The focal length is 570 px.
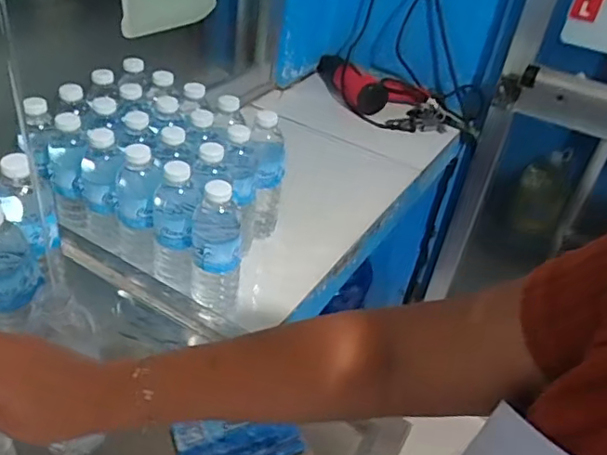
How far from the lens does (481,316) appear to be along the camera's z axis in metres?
0.365

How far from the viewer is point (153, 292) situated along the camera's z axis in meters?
0.724

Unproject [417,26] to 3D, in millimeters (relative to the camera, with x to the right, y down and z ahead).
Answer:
(249, -441, 1260)

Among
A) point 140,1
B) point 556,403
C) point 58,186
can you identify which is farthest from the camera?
point 140,1

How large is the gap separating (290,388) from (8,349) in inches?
7.70

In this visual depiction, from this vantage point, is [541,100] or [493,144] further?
[493,144]

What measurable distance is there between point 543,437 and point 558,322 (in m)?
0.059

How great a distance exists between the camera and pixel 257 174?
0.800m

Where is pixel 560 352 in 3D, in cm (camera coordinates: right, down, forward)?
(13.2, 6.5, 30.1)

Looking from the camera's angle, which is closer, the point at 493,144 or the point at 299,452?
the point at 299,452

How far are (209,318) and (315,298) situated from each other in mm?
196

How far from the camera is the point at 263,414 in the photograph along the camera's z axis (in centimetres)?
41.8

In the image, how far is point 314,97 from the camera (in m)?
1.320

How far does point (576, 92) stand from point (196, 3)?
2.463 feet

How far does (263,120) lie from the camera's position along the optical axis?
791 mm

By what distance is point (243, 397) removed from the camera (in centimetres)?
41.2

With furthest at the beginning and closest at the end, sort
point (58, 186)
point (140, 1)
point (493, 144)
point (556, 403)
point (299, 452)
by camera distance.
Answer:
point (493, 144)
point (140, 1)
point (58, 186)
point (299, 452)
point (556, 403)

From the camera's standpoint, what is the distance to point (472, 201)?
1.453 metres

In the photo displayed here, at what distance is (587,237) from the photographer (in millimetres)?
2356

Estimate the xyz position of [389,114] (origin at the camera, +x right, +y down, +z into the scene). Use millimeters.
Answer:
(191, -250, 1273)

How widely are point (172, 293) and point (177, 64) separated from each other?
1.980 feet

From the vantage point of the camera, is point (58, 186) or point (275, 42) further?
point (275, 42)

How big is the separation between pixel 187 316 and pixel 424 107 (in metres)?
0.801
